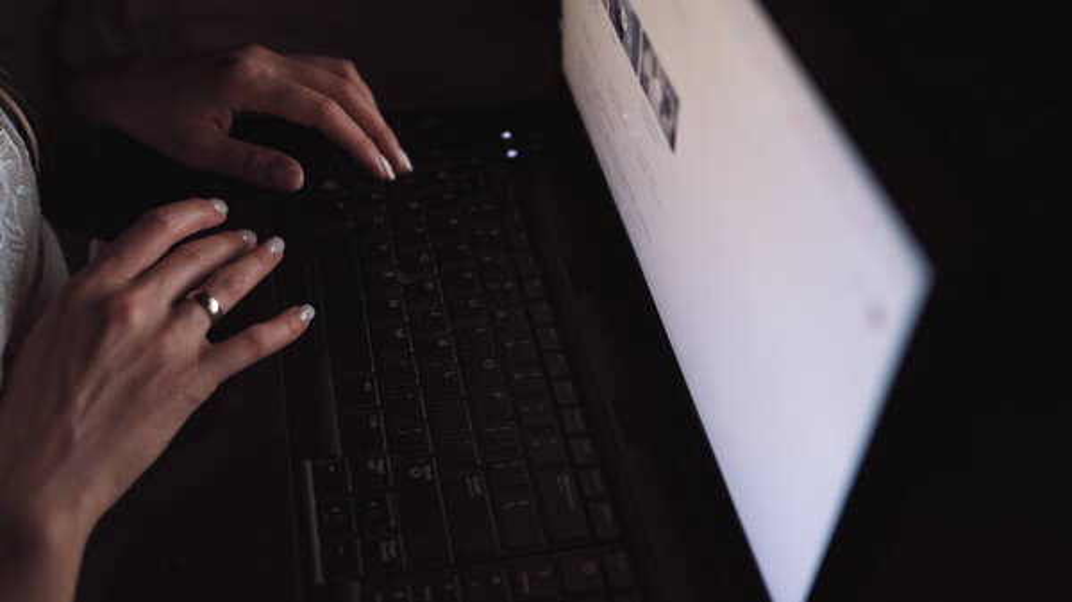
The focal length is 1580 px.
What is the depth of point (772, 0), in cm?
53.9
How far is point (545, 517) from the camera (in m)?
0.655
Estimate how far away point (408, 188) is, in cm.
78.9
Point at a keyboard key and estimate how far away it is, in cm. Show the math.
Position in the image: (420, 511)
Endpoints: (411, 461), (429, 563)
Span in pixels = sqrt((429 - 411)**2 + (563 - 461)**2) = 104 px
True span ~ 4.3 cm
Depth = focal length * true span / span in pixels = 1580 * 4.3 / 104 = 65.3 cm
